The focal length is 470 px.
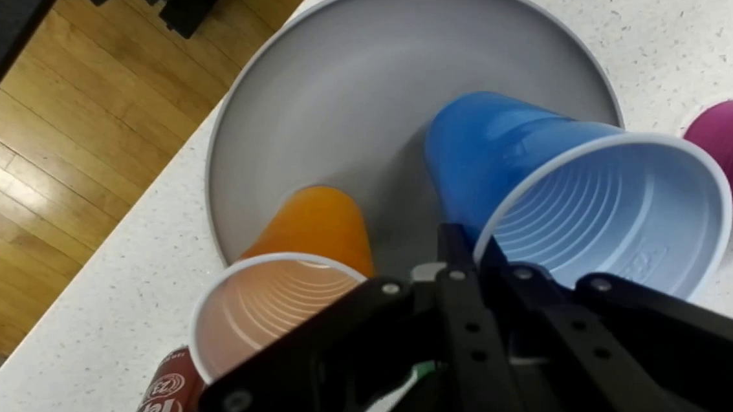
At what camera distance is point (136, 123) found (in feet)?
3.777

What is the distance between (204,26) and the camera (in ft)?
3.502

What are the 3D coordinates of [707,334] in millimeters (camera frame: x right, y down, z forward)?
(72, 27, 98)

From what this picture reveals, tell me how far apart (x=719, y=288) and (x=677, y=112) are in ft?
0.502

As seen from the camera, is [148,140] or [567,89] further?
[148,140]

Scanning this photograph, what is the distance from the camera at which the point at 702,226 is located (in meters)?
0.163

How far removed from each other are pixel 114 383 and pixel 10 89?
1.046 m

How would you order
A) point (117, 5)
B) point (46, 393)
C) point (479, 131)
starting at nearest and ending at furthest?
point (479, 131) → point (46, 393) → point (117, 5)

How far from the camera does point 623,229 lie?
0.626 feet

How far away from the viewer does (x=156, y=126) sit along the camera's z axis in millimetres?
1155

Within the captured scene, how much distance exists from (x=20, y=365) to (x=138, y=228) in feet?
0.501

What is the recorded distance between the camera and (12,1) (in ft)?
0.858

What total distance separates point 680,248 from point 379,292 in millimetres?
125

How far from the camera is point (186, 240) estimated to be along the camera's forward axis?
321 millimetres

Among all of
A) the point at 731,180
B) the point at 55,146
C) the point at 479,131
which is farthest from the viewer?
the point at 55,146

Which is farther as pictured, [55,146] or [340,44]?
[55,146]

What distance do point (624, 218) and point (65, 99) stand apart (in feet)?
4.120

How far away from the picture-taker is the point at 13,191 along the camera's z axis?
1.209m

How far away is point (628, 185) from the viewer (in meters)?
0.187

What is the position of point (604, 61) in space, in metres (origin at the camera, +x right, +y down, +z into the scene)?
(0.145, -0.088, 0.284)

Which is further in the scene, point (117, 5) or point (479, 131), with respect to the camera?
point (117, 5)

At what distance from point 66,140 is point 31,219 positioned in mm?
253

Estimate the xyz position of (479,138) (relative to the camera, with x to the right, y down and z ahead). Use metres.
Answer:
(0.044, -0.027, 0.185)
